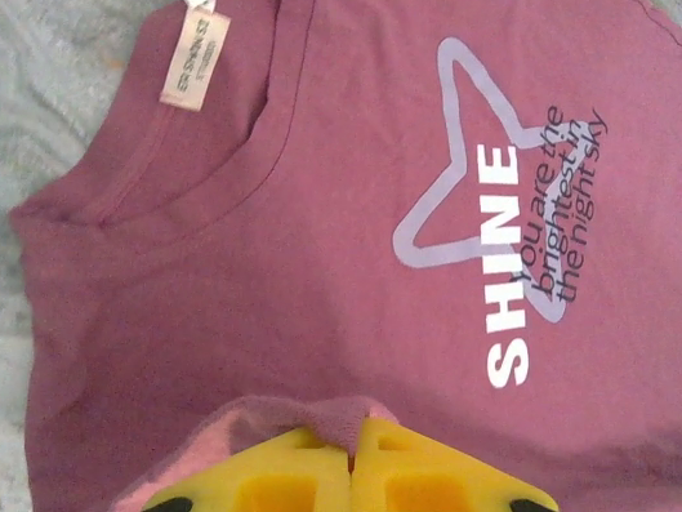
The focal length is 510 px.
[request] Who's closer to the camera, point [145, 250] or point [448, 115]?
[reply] point [145, 250]
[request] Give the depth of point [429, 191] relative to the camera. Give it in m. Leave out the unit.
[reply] 0.280
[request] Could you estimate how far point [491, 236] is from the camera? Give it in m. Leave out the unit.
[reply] 0.301
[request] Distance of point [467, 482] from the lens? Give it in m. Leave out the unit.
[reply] 0.068
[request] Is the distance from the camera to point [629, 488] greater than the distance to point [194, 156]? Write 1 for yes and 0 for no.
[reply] 1
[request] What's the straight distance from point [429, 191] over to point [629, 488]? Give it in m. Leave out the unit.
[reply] 0.263
